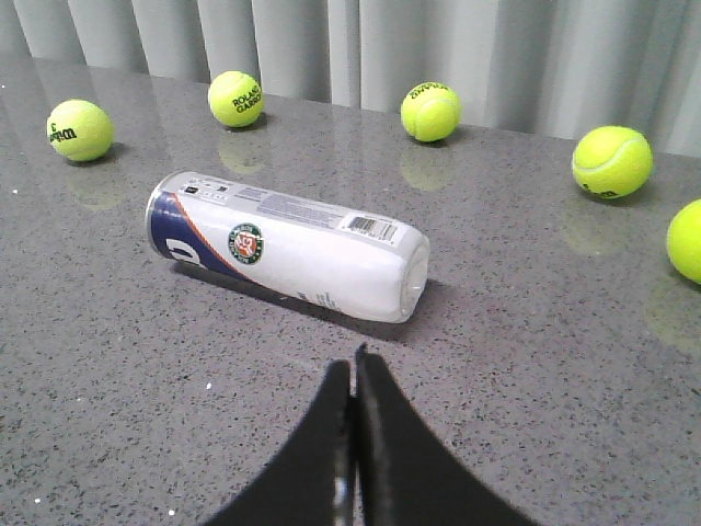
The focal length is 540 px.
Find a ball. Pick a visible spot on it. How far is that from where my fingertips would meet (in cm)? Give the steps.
Where the fingertips would meet: pixel (360, 398), depth ≈ 11.7 cm
Ball: pixel (79, 126), depth ≈ 59.0 cm
Ahead = object depth − fingertip depth = 59.0 − 11.7 = 47.3 cm
Right of the fingertips ≈ -29.3 cm
Down from the fingertips ≈ -16.6 cm
Distance = √(ahead² + right² + down²) = √(47.3² + (-29.3)² + (-16.6)²) = 58.1 cm
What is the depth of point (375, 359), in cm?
11.0
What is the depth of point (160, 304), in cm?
41.1
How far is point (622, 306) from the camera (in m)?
0.393
